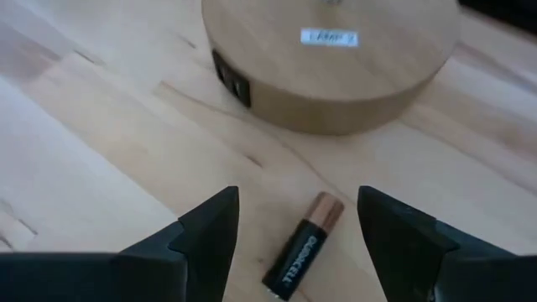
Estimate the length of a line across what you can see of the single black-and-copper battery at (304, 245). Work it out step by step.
Actual span: about 1.3 cm
Endpoints: (291, 236), (316, 253)
Span in pixels = sqrt((316 - 291)^2 + (253 - 236)^2) = 30 px
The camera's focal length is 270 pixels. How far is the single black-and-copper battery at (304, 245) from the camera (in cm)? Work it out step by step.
Distance from the camera = focal length * actual span / span in pixels = 270 * 1.3 / 30 = 11.7 cm
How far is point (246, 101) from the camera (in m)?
0.144
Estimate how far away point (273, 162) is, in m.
0.140
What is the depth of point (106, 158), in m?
0.141
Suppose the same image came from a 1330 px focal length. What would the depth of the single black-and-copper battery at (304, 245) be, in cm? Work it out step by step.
Distance from the camera = focal length * actual span / span in pixels = 1330 * 1.3 / 30 = 57.6 cm
